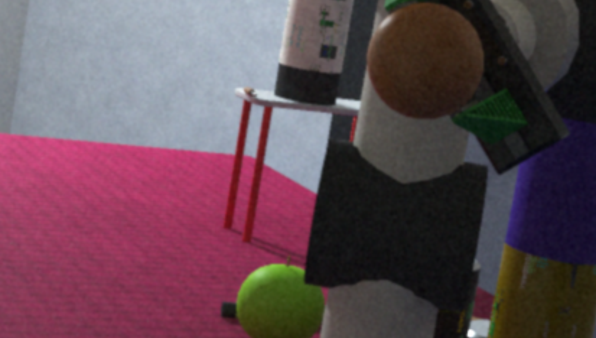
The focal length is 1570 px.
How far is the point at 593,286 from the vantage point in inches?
50.61

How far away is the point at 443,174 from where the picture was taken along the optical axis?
110.6 centimetres

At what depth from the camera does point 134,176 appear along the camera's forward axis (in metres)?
2.164

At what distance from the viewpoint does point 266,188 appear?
2238mm

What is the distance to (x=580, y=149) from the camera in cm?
126.3

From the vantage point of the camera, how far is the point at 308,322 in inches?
56.20

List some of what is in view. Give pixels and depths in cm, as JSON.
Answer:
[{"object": "ball", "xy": [424, 61], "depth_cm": 73.1}]

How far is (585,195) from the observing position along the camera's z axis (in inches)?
49.66

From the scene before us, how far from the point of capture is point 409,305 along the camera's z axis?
1.111 metres
